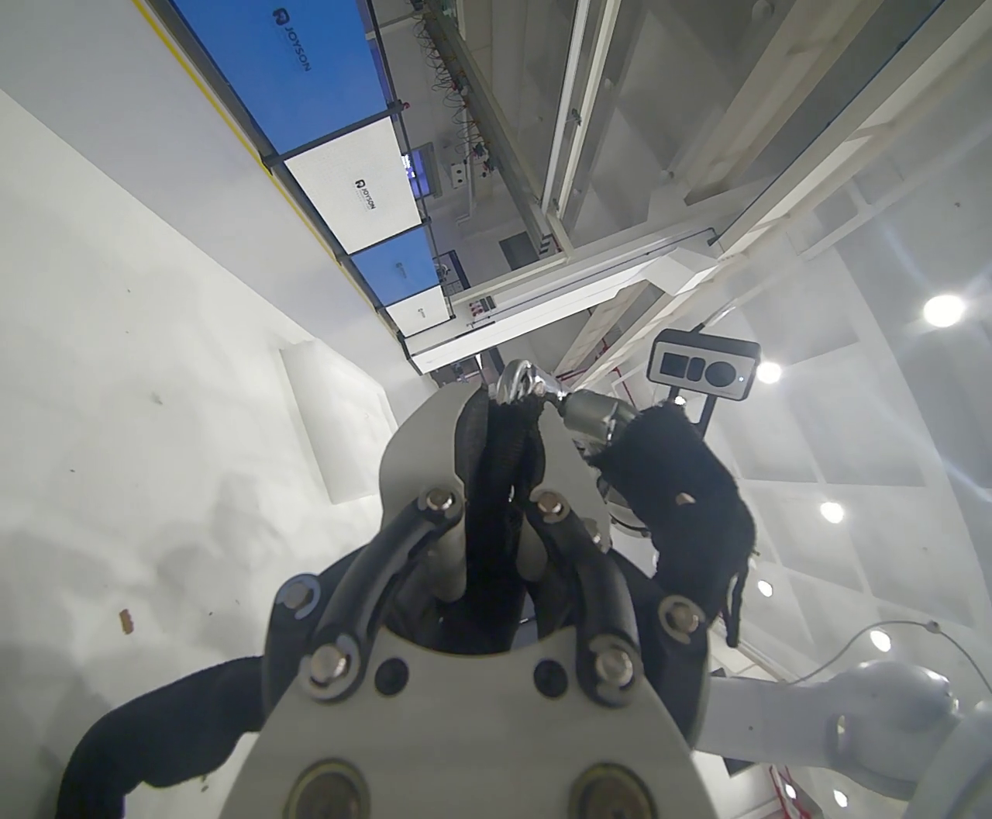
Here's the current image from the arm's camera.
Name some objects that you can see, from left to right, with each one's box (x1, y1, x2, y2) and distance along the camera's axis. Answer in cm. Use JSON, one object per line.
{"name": "blue panel", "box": [172, 0, 385, 154], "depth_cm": 250.2}
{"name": "white panel", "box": [282, 341, 397, 504], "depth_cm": 47.3}
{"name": "white panel", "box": [285, 118, 421, 254], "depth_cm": 339.8}
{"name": "blue panel", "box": [351, 227, 439, 306], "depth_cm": 440.7}
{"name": "white panel", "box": [386, 285, 450, 337], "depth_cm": 527.7}
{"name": "gray camera", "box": [647, 329, 761, 401], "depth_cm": 24.3}

